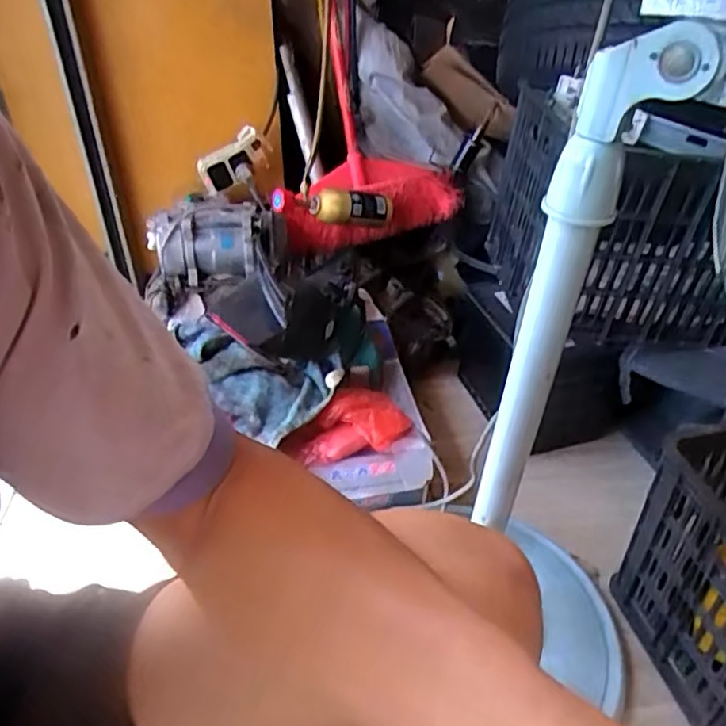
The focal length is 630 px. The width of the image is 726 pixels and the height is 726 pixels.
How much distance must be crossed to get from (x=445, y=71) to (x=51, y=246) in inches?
41.60

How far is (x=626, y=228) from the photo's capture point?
30.60 inches

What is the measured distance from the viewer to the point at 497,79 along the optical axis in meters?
1.068

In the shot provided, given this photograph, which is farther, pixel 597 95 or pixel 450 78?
pixel 450 78

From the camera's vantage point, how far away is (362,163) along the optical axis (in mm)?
1120

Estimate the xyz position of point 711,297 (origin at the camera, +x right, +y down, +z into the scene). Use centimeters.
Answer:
(48.1, -9.0, 86.8)

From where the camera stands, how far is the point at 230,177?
1120 mm

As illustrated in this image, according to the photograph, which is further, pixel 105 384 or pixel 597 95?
pixel 597 95

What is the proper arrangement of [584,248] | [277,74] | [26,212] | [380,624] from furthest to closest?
[277,74] > [584,248] > [380,624] > [26,212]

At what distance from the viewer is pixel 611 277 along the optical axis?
2.731ft

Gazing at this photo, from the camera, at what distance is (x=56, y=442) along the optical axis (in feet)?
0.812

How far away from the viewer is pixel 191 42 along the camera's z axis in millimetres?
1016

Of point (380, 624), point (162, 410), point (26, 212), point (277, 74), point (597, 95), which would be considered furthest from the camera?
point (277, 74)

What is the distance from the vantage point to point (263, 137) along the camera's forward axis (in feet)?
3.612

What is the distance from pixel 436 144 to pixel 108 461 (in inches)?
43.58

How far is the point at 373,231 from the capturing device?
112.5 centimetres

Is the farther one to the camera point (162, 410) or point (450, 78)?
point (450, 78)

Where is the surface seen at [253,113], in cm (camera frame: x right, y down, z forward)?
(-18.8, -42.7, 107.7)

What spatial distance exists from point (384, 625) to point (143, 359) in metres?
0.144

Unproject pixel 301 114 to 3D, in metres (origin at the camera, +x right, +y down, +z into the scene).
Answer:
(-0.107, -0.434, 1.098)

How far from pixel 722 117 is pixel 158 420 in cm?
80.2

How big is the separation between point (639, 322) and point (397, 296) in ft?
1.381

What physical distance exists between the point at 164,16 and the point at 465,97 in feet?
1.751
